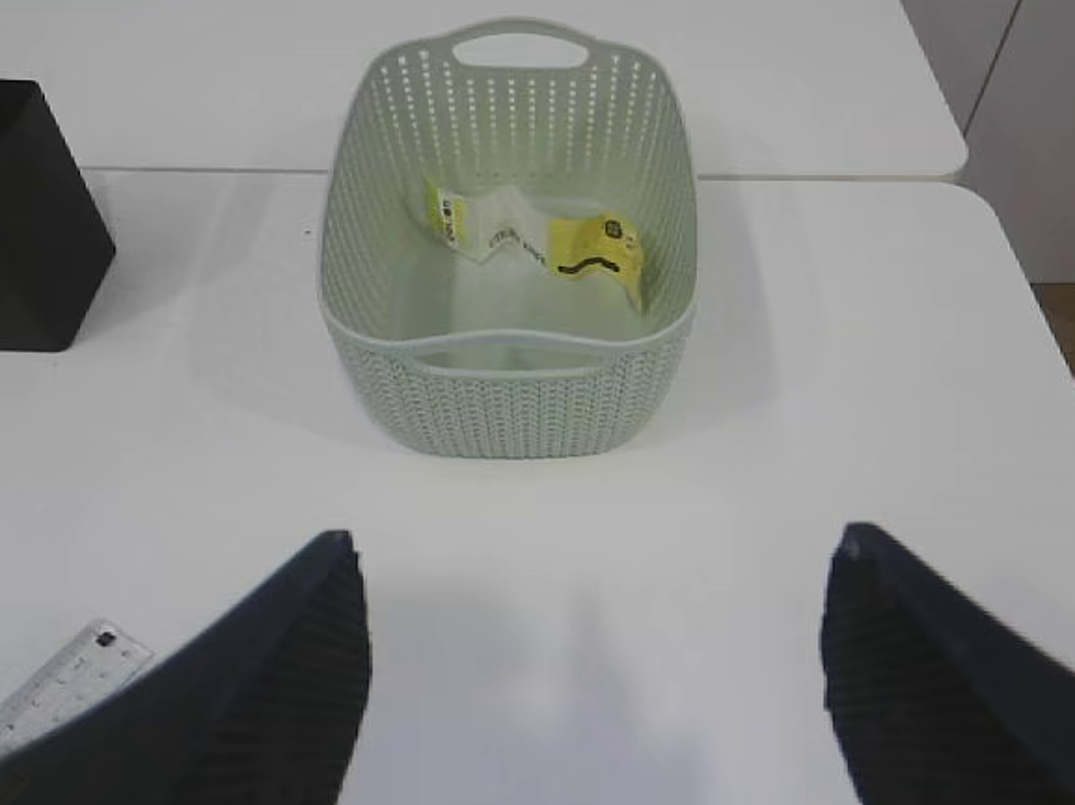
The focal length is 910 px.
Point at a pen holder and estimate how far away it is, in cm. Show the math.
Position in the image: (47, 211)
Edges: (57, 127), (57, 351)
Apparent size = 351 − 127 = 224 px
Physical size ≈ 10.4 cm
Depth = focal length × physical size ÷ apparent size = 910 × 10.4 ÷ 224 = 42.2 cm
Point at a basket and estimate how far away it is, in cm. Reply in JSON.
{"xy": [513, 379], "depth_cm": 34.8}
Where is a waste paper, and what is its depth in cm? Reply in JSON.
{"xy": [597, 254], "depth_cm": 47.6}
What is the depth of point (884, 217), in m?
0.525
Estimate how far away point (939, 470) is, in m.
0.415
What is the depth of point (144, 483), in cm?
40.0
